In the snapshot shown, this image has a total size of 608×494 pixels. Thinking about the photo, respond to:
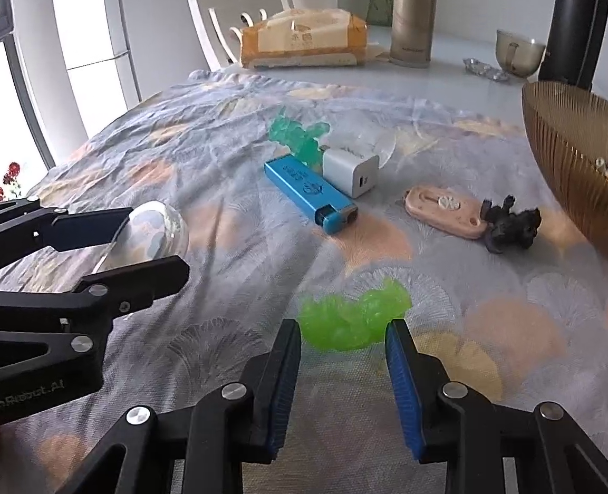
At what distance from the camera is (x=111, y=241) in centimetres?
15.8

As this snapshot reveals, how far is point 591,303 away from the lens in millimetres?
135

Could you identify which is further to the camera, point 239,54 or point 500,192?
point 239,54

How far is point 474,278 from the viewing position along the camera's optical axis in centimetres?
16.0

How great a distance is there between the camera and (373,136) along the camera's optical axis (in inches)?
10.61

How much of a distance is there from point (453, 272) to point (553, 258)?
77mm

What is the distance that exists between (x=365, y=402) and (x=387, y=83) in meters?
0.385

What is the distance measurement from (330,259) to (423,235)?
0.059 m

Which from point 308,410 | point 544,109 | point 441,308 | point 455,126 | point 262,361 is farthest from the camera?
point 455,126

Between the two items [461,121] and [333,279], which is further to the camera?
[461,121]

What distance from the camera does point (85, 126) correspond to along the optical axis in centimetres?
112.4

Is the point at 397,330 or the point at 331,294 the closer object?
the point at 397,330

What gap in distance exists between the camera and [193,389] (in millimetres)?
130

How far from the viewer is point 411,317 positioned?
14.8 cm

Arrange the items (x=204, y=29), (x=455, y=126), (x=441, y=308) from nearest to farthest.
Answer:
(x=441, y=308) < (x=455, y=126) < (x=204, y=29)

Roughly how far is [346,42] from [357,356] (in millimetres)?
440

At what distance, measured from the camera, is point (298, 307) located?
0.515 feet

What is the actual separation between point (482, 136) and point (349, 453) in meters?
0.295

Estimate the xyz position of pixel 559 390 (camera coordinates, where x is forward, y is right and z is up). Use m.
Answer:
(0.107, 0.119, -0.070)

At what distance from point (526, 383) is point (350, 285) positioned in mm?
102

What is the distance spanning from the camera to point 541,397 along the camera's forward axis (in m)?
0.108

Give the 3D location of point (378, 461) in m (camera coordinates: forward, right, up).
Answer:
(0.104, 0.027, -0.083)

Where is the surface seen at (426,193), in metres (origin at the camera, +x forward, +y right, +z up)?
(0.198, 0.079, 0.035)
